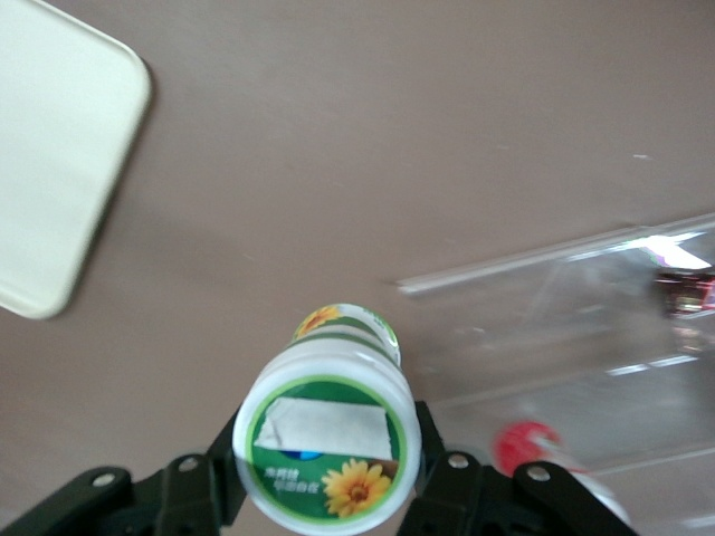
which nearer the green gum at column 331, row 436 vs the red-lidded canister at column 524, row 448:
green gum
sensor-to-spot at column 197, row 332 distance (cm):
41
nearest to cam (the spot at column 296, row 390|the spot at column 242, row 182):
spot at column 296, row 390
the spot at column 293, row 36 depth from viewpoint (cm):
37
the spot at column 288, row 105 distance from viewpoint (cm):
38
